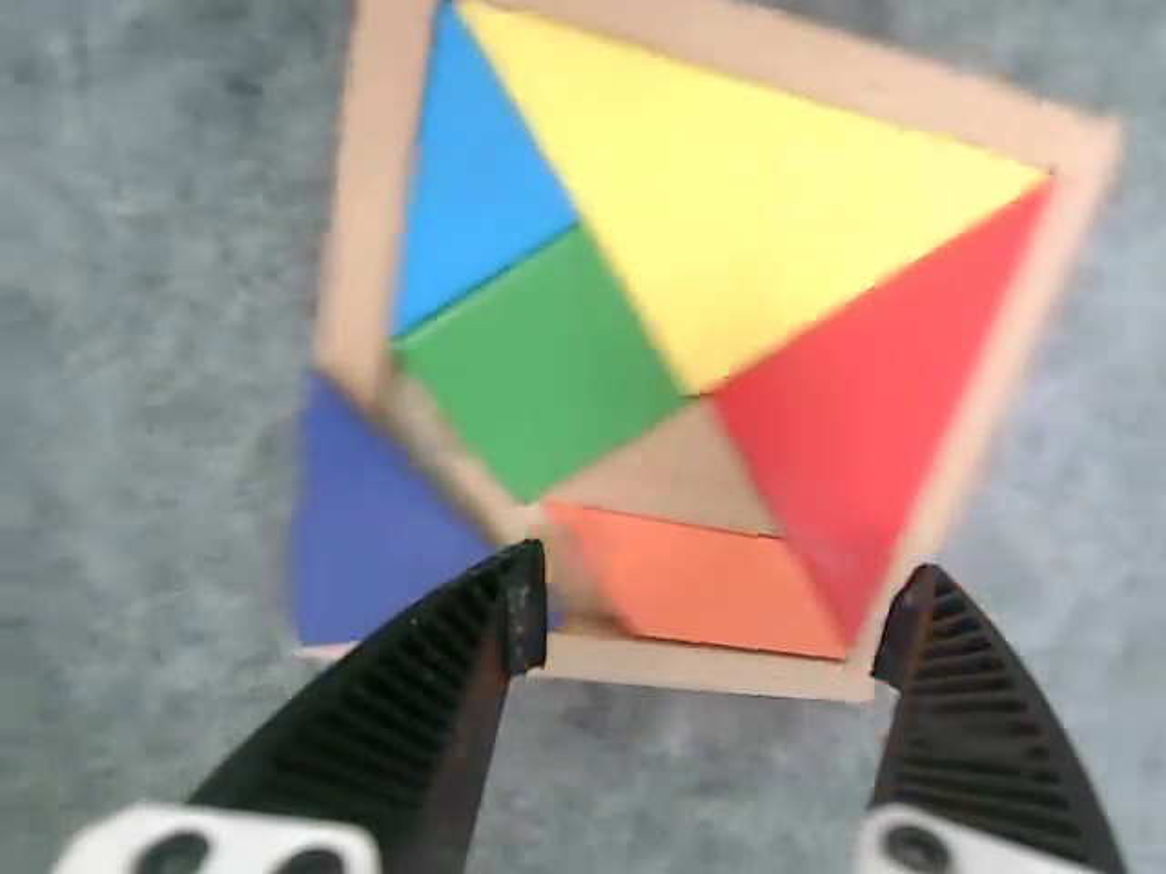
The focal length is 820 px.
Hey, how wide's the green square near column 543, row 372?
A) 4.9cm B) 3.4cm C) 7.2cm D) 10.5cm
B
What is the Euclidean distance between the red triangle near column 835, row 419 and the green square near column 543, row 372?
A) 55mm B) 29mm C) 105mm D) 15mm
A
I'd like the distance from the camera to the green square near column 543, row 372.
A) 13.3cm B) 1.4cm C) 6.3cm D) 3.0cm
A
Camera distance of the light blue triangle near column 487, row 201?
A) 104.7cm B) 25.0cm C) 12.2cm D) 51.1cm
C
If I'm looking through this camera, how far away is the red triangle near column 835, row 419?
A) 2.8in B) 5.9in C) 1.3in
B
